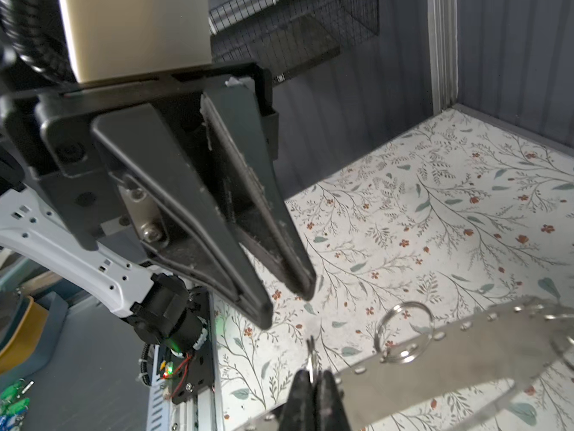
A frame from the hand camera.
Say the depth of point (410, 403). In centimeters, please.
33.6 cm

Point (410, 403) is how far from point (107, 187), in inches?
15.1 in

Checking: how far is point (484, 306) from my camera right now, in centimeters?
37.1 cm

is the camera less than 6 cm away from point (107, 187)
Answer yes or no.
no

